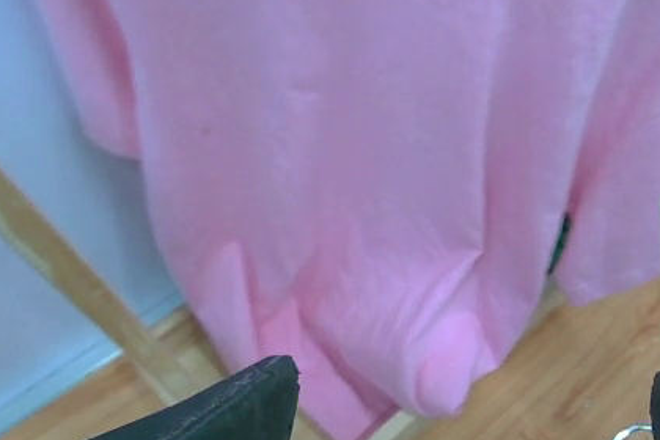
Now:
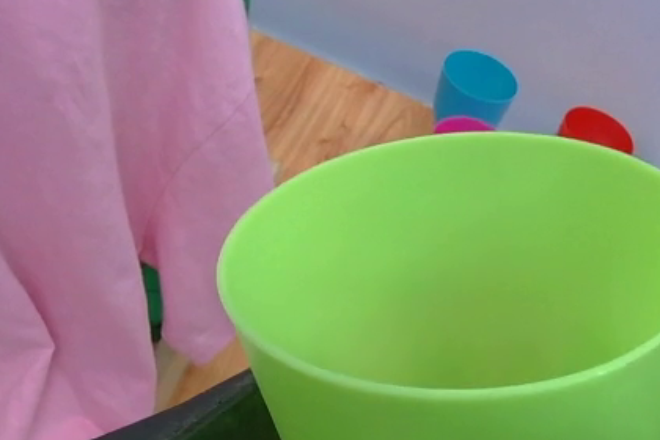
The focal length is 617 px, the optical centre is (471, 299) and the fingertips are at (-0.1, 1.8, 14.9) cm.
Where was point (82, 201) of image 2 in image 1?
[553, 140]
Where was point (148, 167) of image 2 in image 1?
[602, 128]
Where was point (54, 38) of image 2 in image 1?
[591, 11]
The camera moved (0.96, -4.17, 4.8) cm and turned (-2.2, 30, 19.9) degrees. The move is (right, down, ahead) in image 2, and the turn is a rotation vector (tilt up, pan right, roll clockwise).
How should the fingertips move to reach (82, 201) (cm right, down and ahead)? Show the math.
Same point in image 1: (553, 140)
Lens distortion: too large to triangulate
Depth: about 29.4 cm
Right of the camera: about -18.8 cm
Down from the camera: about -4.7 cm
Offset = (right, down, depth) - fingertips = (-18.8, -4.7, 29.4) - (-0.1, 1.8, 14.9) = (-18.7, -6.5, 14.5) cm
Would closing now pinch that exact spot? no
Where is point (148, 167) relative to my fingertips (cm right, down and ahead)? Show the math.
Same point in image 1: (602, 128)
Lens distortion: too large to triangulate
Depth: about 32.5 cm
Right of the camera: about -17.3 cm
Down from the camera: about -7.1 cm
Offset = (right, down, depth) - fingertips = (-17.3, -7.1, 32.5) - (-0.1, 1.8, 14.9) = (-17.2, -8.9, 17.6) cm
Would closing now pinch that exact spot? no
